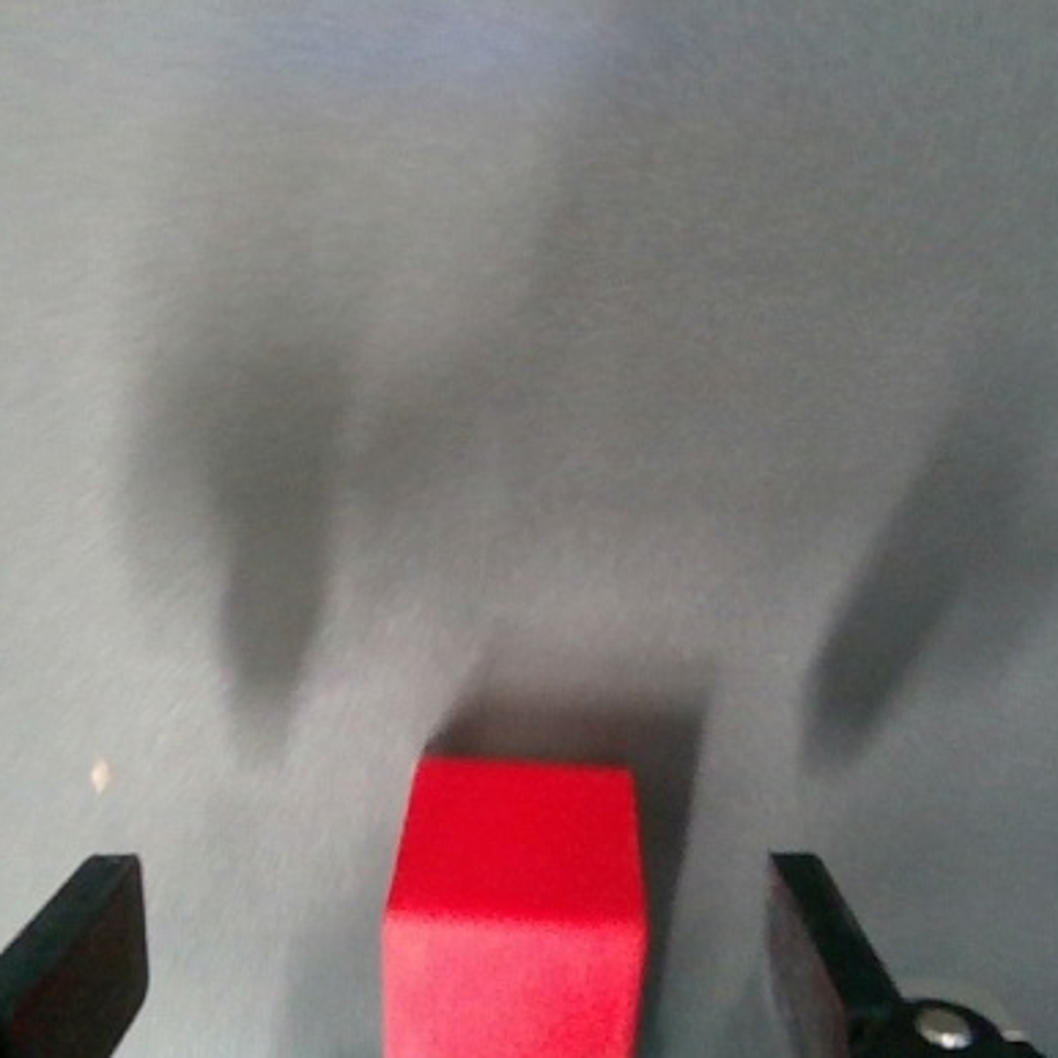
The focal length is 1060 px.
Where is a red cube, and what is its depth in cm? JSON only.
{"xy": [516, 930], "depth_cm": 13.6}
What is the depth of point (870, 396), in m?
0.146
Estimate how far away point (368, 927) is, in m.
0.189
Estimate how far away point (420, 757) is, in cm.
17.4
